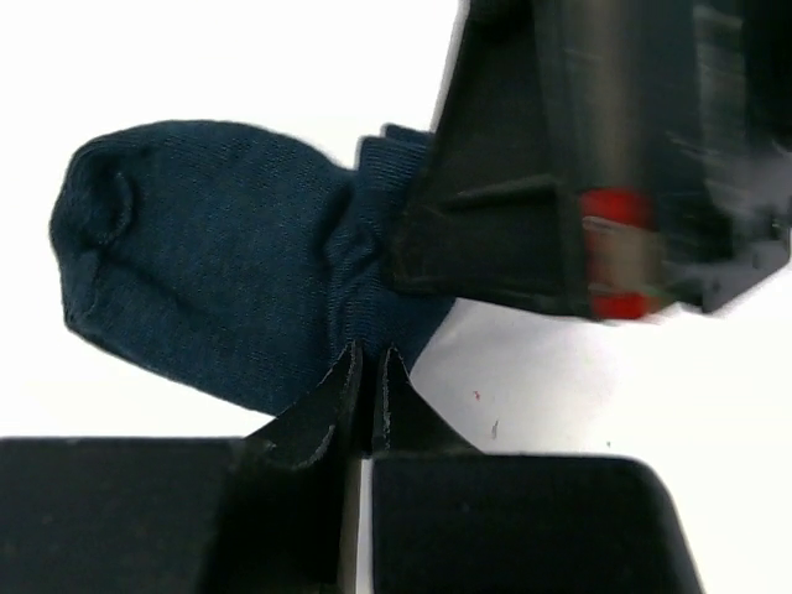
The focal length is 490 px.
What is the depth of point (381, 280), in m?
0.150
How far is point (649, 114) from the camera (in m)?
0.064
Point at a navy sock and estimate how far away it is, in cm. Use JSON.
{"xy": [218, 248], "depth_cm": 15.2}
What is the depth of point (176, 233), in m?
0.150
